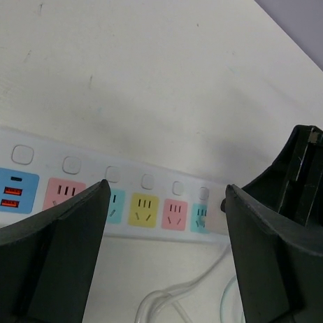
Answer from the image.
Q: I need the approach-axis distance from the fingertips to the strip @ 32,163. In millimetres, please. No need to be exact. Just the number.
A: 62
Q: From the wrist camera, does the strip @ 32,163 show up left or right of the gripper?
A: left
